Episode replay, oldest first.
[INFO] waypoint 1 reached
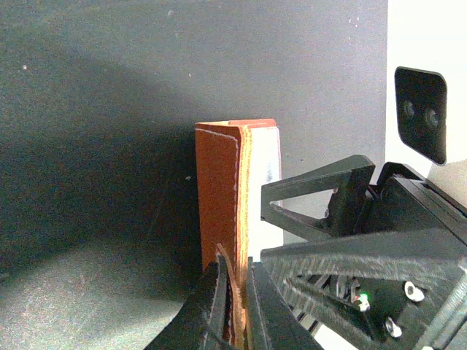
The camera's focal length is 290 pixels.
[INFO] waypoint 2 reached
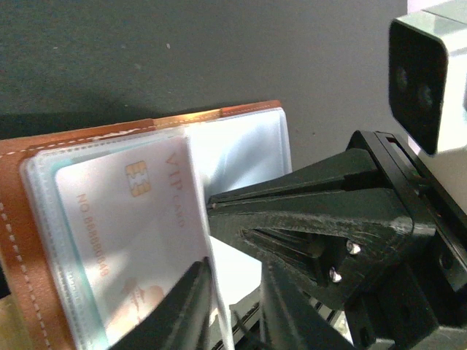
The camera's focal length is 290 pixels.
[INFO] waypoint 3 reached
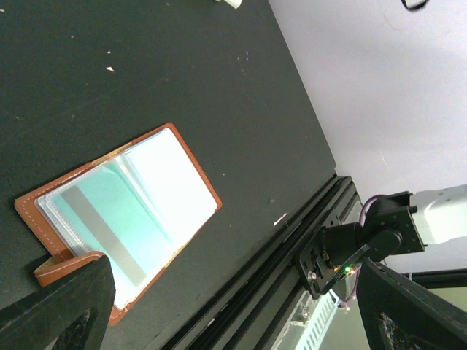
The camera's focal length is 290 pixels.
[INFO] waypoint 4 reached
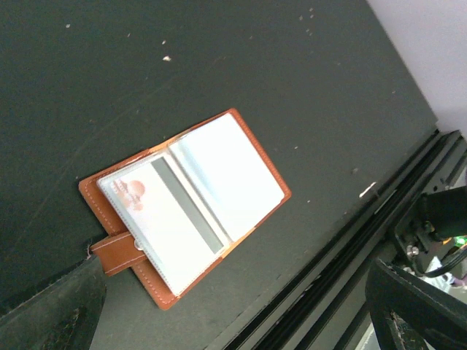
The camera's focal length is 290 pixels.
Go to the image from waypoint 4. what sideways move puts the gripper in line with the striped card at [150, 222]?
60 millimeters left.
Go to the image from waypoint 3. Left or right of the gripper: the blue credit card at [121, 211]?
Left.
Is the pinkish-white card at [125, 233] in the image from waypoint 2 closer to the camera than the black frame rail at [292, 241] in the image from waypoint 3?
Yes.
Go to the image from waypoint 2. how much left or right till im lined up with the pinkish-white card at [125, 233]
39 millimeters left.
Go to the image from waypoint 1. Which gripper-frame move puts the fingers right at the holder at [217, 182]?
7 millimeters left, 25 millimeters up, 19 millimeters forward.
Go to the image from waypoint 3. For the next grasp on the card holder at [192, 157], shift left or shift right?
Left.
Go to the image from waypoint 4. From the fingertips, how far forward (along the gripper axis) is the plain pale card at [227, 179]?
Around 148 millimeters.
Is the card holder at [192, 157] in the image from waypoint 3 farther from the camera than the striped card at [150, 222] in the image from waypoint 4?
Yes.
